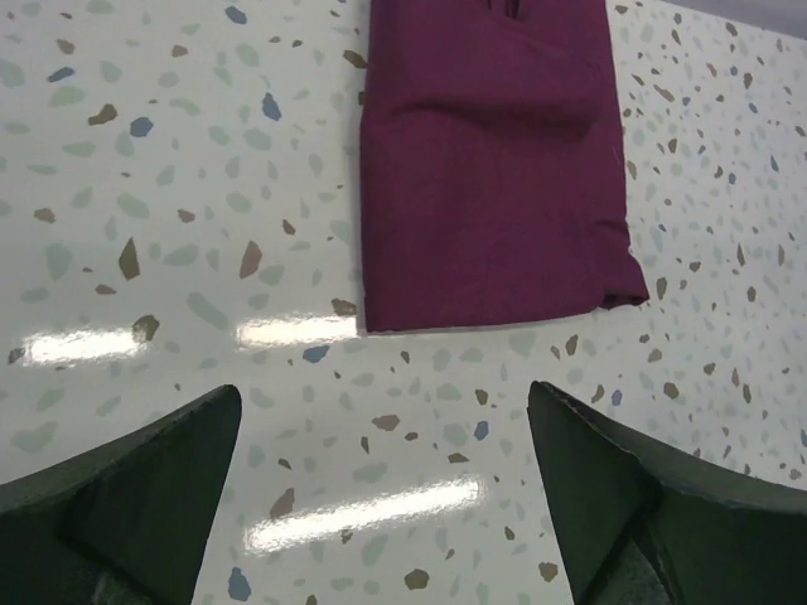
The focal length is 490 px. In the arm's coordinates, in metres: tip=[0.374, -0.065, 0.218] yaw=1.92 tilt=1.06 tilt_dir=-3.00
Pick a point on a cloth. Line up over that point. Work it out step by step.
Cloth: pixel (494, 226)
Where the gripper would land: (289, 392)
Offset right in the picture ≈ 0.148 m
Offset up in the picture ≈ 0.128 m
Picture right, in the arm's axes = (cos(yaw), sin(yaw)) = (cos(1.92), sin(1.92)) = (-0.342, 0.940)
Picture up, in the arm's axes = (-sin(yaw), cos(yaw)) = (-0.940, -0.342)
Move = offset right × picture right + offset up × picture up = 0.148 × (-0.342, 0.940) + 0.128 × (-0.940, -0.342) = (-0.171, 0.095) m
New position = tip + move = (0.374, -0.065) + (-0.171, 0.095) = (0.203, 0.030) m
Distance to move = √((-0.171)² + 0.095²) = 0.196 m
Lined up before moving (within 0.02 m)? 0.196 ≥ 0.02, so no
